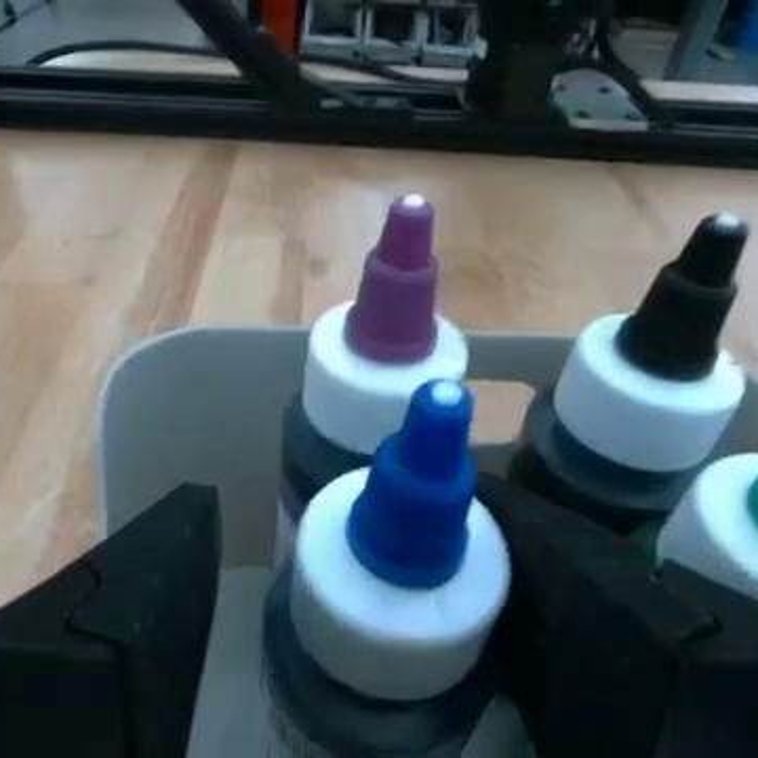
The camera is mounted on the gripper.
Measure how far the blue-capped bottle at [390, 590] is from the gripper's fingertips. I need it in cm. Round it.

3

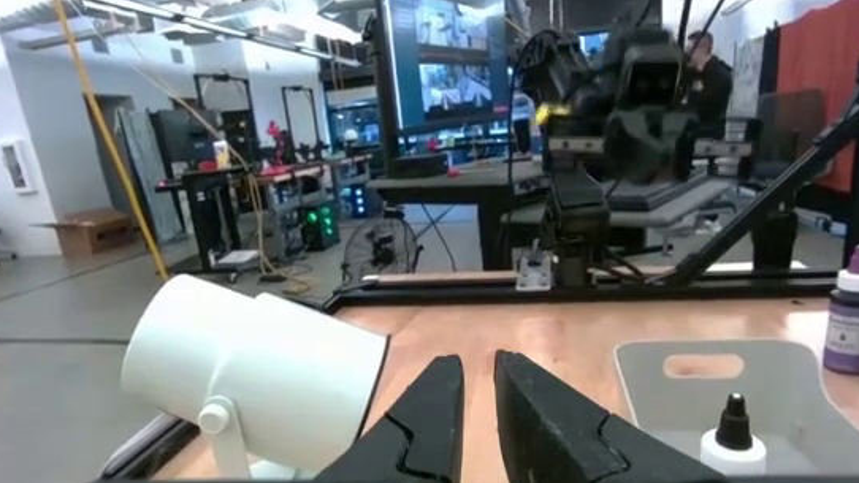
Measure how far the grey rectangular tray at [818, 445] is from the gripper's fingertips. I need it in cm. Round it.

37

